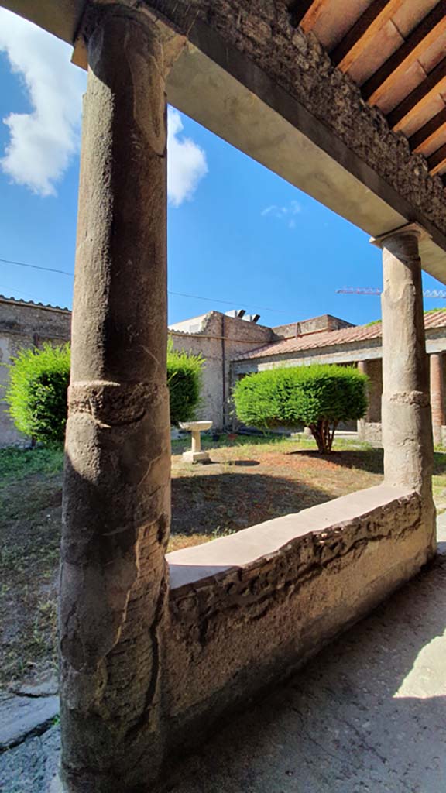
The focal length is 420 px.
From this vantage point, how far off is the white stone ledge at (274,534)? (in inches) Approximately 97.0 in.
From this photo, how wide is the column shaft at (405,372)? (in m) Looks like 0.352 m.
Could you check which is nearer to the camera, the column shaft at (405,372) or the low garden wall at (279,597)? That would be the low garden wall.
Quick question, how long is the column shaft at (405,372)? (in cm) About 257.3 cm.
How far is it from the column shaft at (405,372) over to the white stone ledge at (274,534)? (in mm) Estimated: 1799 mm.
